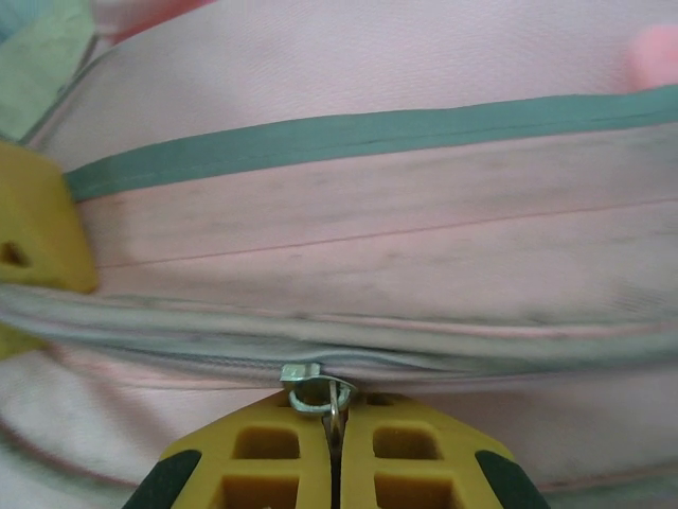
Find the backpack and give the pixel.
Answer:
(371, 244)

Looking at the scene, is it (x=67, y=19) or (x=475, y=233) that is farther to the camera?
(x=67, y=19)

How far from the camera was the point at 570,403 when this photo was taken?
8.8 cm

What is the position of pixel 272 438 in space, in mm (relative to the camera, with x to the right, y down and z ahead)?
(-12, 33, 73)

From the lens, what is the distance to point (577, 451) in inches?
3.42

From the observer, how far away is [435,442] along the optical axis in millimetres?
67

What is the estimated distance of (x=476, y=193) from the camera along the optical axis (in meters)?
0.105

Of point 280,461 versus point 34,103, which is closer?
point 280,461

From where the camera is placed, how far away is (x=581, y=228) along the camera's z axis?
0.099 m

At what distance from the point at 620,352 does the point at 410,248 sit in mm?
50

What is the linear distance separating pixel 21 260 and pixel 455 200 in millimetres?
109

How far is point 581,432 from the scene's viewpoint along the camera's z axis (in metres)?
0.087

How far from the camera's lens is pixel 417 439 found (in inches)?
2.84

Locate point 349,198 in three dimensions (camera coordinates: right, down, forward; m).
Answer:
(0.002, -0.015, 0.111)

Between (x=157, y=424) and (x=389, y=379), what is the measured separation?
0.061 m

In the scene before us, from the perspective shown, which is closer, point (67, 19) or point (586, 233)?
point (586, 233)

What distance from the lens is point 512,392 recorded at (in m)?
0.090
